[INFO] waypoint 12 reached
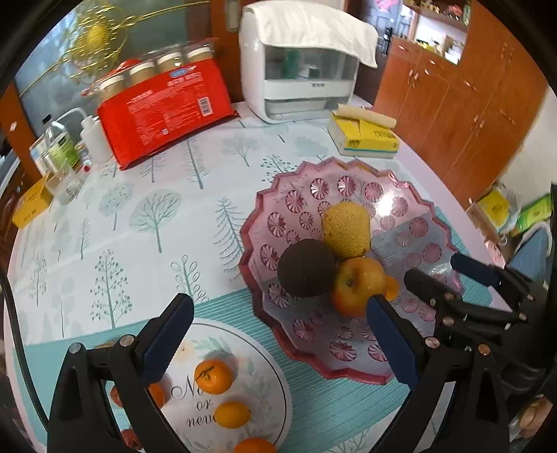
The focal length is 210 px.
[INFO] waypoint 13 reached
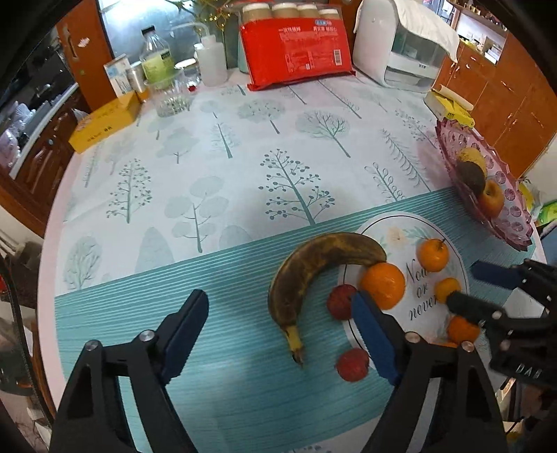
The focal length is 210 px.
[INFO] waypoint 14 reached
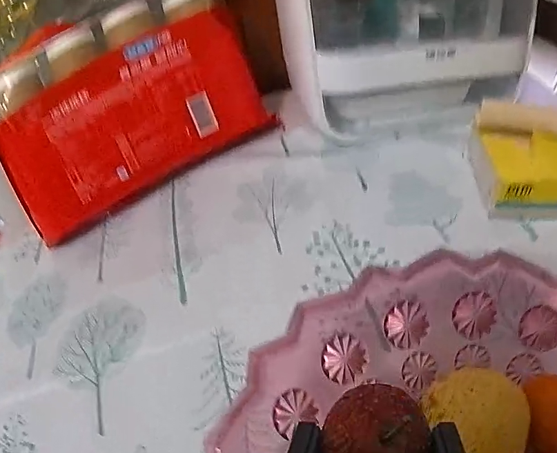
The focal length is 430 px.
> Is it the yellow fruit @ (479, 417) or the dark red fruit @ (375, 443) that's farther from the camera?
yellow fruit
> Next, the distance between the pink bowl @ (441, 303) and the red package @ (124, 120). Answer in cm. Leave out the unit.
34.9
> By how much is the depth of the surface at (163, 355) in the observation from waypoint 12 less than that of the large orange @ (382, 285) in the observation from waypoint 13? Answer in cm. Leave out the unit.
10.2
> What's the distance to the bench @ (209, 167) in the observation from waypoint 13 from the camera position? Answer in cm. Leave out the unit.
27.3
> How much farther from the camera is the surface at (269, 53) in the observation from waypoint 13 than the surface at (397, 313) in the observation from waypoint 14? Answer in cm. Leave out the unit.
6.4
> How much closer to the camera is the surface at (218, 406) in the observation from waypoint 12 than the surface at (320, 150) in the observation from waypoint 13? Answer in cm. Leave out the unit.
12.7
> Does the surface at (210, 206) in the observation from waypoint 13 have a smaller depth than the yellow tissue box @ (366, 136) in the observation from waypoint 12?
yes
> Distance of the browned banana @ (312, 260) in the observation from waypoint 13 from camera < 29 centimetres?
yes
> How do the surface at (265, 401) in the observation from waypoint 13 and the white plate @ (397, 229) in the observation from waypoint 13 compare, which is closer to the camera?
surface at (265, 401) in the observation from waypoint 13
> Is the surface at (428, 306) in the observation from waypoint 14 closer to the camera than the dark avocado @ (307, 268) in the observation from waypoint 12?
no
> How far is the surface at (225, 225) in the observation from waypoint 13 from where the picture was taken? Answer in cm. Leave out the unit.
23.6
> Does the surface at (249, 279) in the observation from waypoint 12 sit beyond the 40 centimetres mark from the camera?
no
